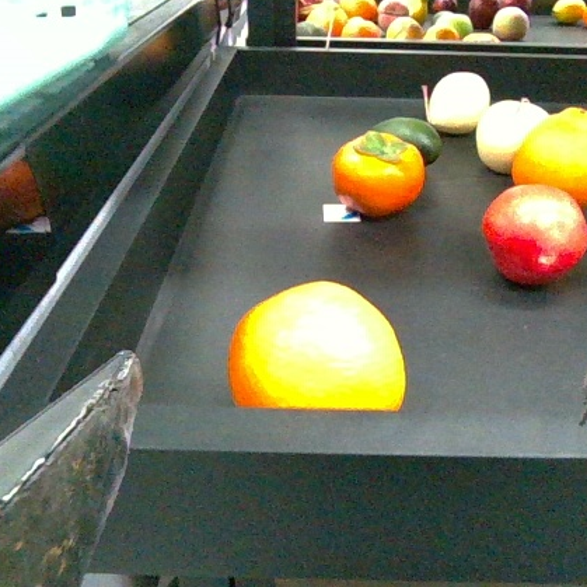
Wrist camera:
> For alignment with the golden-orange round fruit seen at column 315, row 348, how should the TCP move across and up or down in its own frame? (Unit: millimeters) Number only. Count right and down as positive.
(-6, 110)
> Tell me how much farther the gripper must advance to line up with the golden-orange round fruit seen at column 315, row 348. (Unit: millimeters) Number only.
141
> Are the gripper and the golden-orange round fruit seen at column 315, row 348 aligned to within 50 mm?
no
